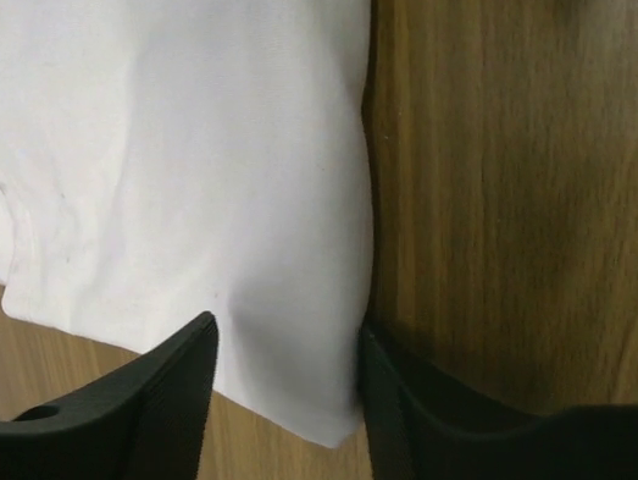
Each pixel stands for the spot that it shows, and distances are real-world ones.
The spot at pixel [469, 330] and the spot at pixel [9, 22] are 22 cm apart.
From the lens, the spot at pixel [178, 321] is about 18 cm away.
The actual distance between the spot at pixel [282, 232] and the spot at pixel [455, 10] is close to 7 cm.
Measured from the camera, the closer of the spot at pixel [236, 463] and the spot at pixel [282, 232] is the spot at pixel [282, 232].
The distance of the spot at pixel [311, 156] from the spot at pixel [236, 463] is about 15 cm.
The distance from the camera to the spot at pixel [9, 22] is 20 cm.
